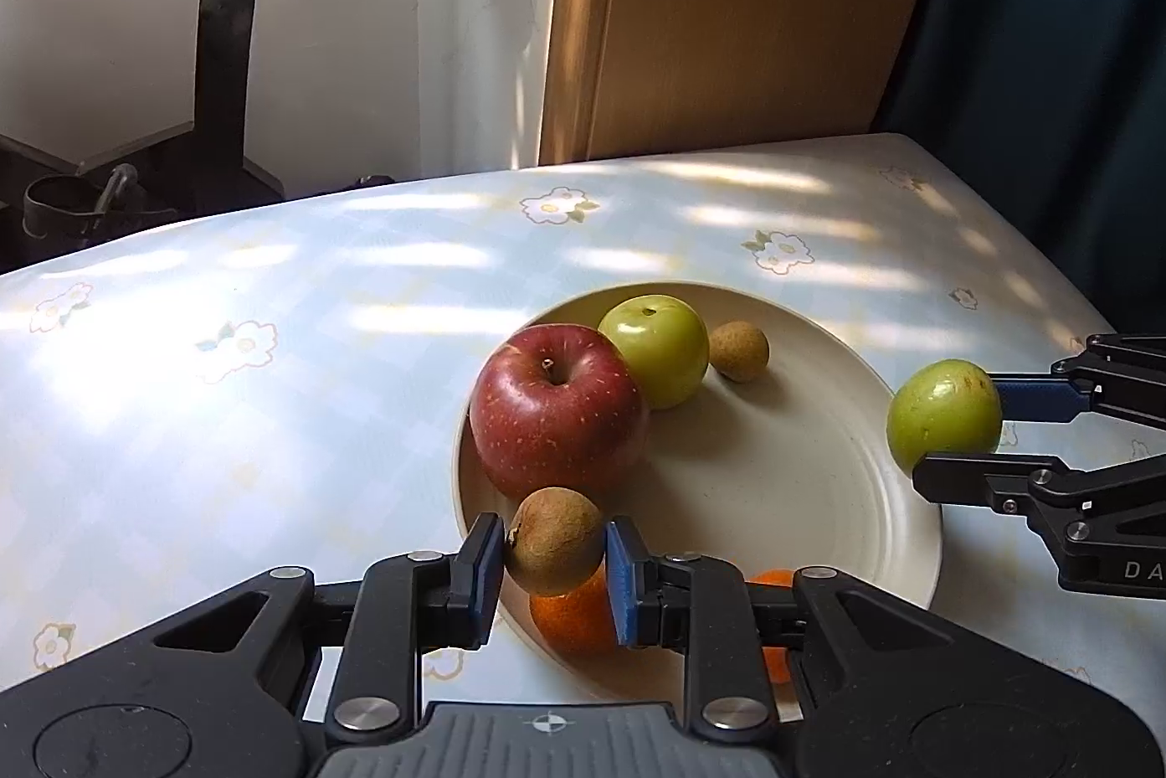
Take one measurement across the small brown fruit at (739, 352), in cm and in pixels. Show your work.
True size ≈ 2.7 cm
Opposite edges: (739, 321), (739, 383)
Size in pixels = 383 − 321 = 62 px
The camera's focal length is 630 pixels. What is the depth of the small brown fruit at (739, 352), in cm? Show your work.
Distance from the camera = focal length × true size / size in pixels = 630 × 2.7 / 62 = 27.4 cm
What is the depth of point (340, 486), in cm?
23.4
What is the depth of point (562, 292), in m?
0.315
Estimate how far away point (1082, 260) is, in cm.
41.6
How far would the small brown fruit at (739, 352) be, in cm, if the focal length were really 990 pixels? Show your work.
Distance from the camera = focal length × true size / size in pixels = 990 × 2.7 / 62 = 43.1 cm
